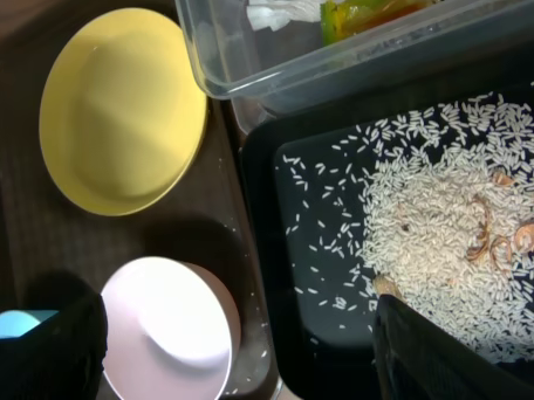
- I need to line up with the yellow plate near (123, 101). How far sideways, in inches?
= left: 4.2
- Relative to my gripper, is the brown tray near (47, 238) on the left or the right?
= left
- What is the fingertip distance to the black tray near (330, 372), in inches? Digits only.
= 8.4
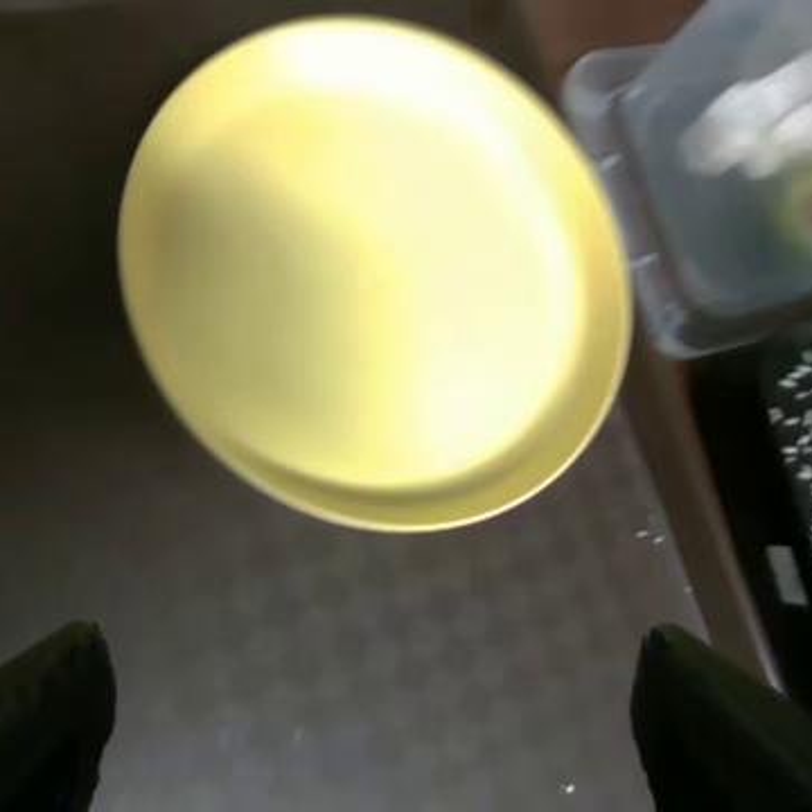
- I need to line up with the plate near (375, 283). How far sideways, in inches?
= right: 0.2
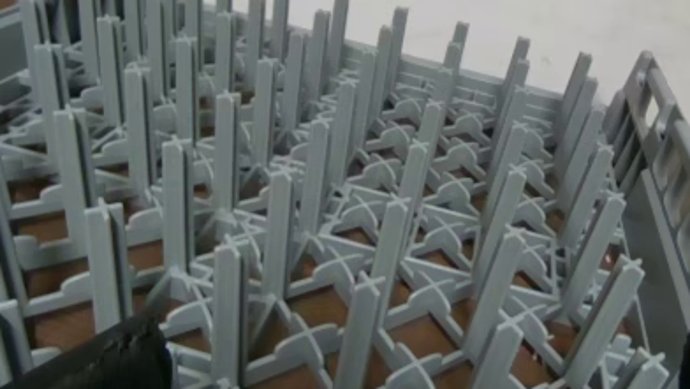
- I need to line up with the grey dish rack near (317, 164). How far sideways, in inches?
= left: 2.1
